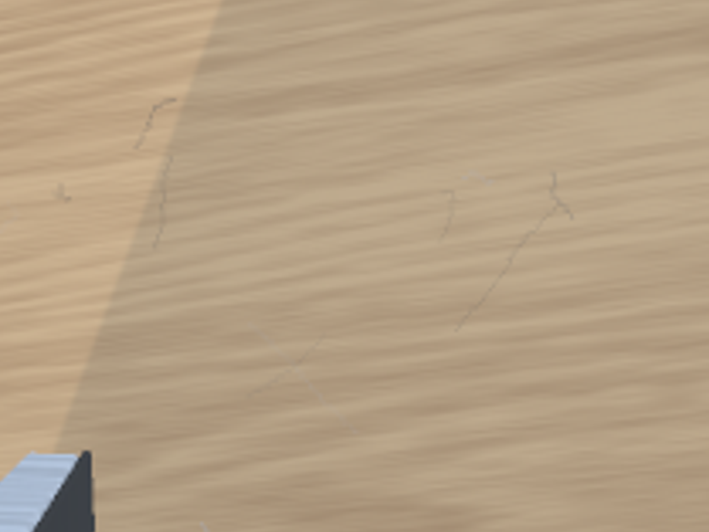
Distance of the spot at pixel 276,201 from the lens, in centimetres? About 20.5 centimeters.
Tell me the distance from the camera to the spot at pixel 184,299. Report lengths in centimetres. About 21.0 centimeters.
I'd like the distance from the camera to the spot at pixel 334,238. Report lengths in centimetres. About 20.3 centimeters.
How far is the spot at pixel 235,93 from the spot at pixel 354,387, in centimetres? About 6.1 centimeters.
